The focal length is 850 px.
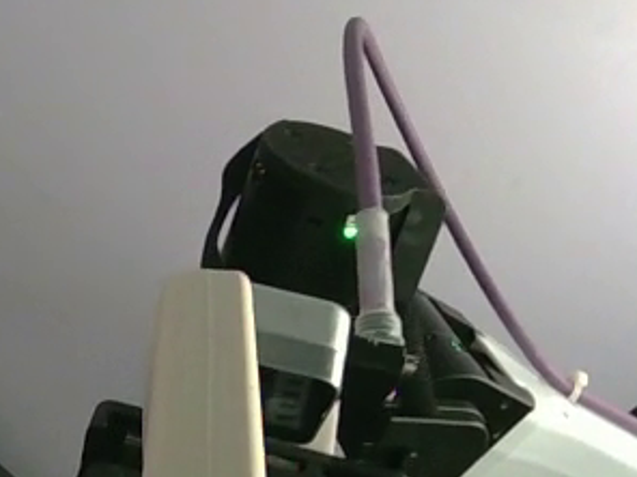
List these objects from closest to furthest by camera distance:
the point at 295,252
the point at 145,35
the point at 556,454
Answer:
the point at 295,252, the point at 556,454, the point at 145,35

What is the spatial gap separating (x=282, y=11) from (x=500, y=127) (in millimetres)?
209

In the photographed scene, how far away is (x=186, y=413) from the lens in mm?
87

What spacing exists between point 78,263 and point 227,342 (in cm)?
67.8

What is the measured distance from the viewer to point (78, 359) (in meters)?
0.760

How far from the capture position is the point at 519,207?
76.5cm

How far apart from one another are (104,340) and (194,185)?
0.166 metres

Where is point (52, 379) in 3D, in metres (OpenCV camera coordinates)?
(-0.247, 0.131, 0.761)

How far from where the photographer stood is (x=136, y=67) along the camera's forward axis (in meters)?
0.713

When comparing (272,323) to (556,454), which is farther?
(556,454)

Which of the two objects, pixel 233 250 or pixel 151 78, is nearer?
pixel 233 250

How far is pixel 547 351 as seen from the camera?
0.795 meters

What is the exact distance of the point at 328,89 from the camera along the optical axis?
2.398 feet

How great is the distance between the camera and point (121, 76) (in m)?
0.713

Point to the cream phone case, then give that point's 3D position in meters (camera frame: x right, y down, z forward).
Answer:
(203, 458), at (-0.011, 0.022, 0.083)

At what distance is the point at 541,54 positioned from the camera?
73.8 centimetres

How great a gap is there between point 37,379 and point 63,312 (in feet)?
0.230

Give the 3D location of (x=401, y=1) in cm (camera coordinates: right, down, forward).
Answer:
(6.6, -19.7, 71.9)
